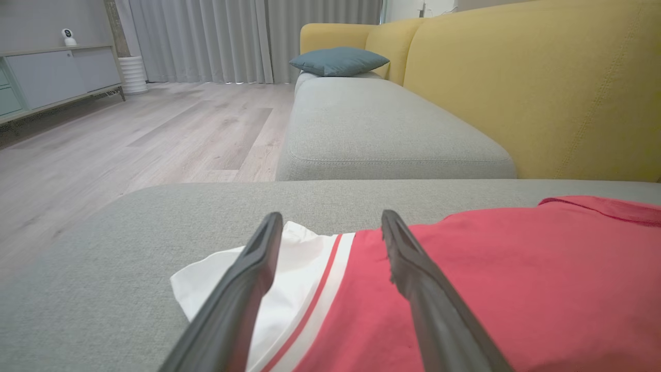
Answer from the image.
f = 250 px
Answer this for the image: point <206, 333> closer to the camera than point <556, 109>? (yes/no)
yes

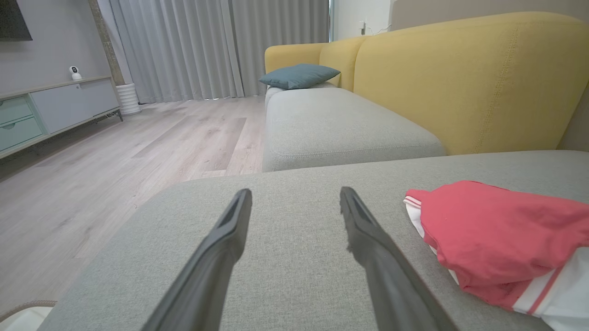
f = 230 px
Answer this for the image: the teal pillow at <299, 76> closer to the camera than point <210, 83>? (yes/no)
yes

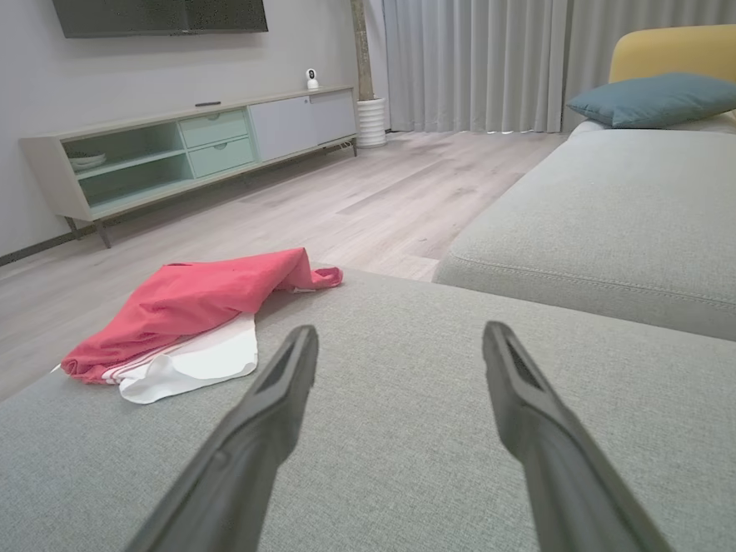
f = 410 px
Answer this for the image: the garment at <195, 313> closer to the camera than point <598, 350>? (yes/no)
no

